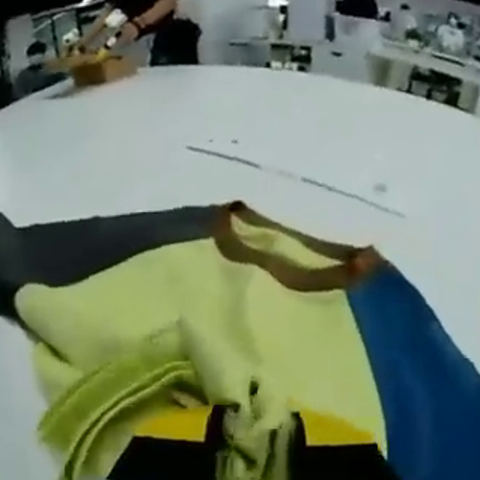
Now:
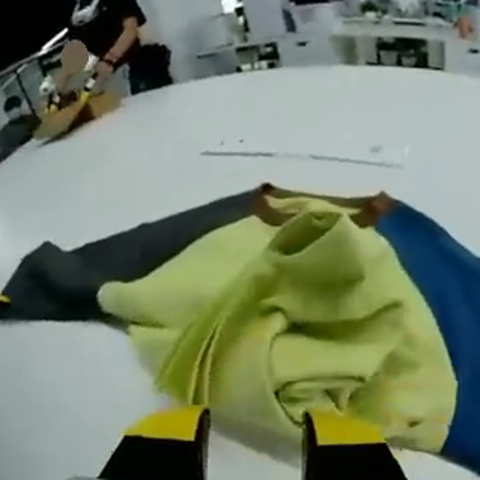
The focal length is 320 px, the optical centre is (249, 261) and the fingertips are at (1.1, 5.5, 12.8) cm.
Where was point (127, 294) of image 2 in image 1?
[42, 305]
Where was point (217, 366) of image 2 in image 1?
[100, 441]
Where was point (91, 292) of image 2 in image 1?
[14, 288]
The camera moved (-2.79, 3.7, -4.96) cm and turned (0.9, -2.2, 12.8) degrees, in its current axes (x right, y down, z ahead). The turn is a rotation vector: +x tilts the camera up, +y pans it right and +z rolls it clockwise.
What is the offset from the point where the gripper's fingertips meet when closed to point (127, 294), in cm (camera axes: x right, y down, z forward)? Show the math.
Match in image 1: (42, 305)
Lens distortion: too large to triangulate
Depth by eye ≈ 24.9 cm
Right of the camera ≈ -10.1 cm
Down from the camera ≈ 2.7 cm
From the fingertips = (right, down, depth) - fingertips = (-10.1, 2.7, 24.9) - (1.1, 5.5, 12.8) = (-11.2, -2.8, 12.1) cm
Between the fingers? no
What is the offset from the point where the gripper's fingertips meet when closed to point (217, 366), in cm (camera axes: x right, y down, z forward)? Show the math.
Match in image 1: (100, 441)
Lens distortion: too large to triangulate
Depth by eye ≈ 16.4 cm
Right of the camera ≈ -1.7 cm
Down from the camera ≈ 5.6 cm
From the fingertips = (right, down, depth) - fingertips = (-1.7, 5.6, 16.4) - (1.1, 5.5, 12.8) = (-2.8, 0.1, 3.6) cm
Between the fingers? no
